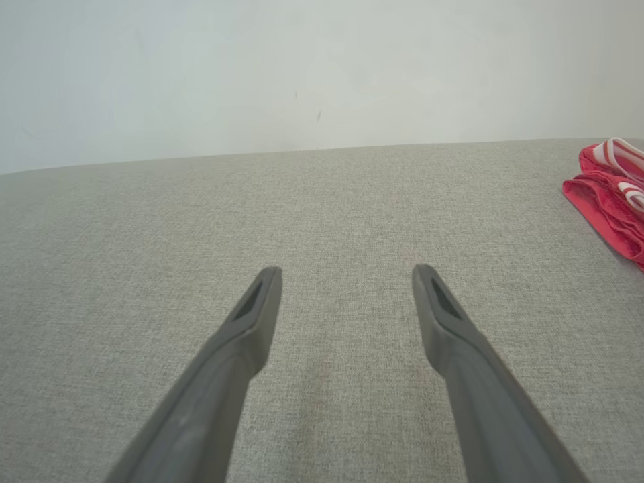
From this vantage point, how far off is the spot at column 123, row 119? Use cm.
64.7 centimeters, roughly.
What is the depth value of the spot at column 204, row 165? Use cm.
Around 40.6 centimeters.
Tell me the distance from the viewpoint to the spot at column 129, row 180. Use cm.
I'd estimate 39.1 centimeters.
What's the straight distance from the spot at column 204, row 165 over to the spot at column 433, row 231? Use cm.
About 28.8 centimeters apart.
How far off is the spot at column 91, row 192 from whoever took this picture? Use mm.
It's 371 millimeters away.
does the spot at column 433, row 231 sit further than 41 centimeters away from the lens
No.
